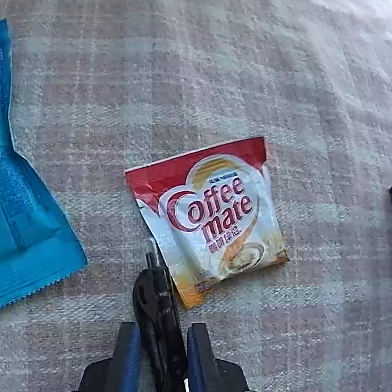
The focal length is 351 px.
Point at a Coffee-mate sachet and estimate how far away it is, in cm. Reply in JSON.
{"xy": [216, 221], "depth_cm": 13.4}
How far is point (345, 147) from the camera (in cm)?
16.5
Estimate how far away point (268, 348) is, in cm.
13.2
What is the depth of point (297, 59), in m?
0.167
